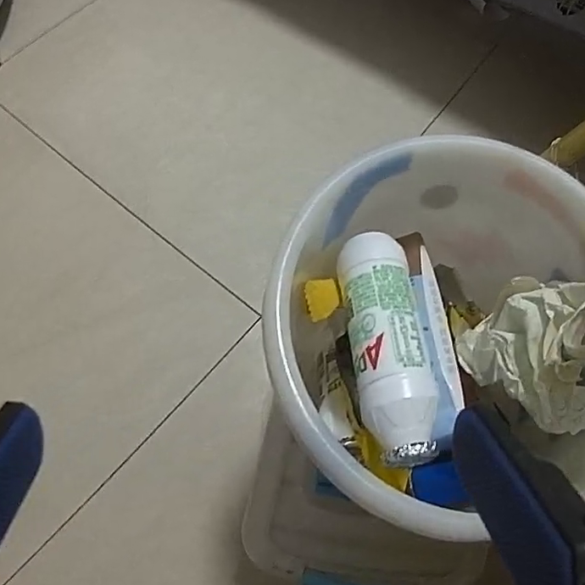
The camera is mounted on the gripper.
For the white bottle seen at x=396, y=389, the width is 1.3 inches.
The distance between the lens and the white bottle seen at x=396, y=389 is 8.3 inches.
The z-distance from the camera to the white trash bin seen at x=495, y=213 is 10.5 inches.
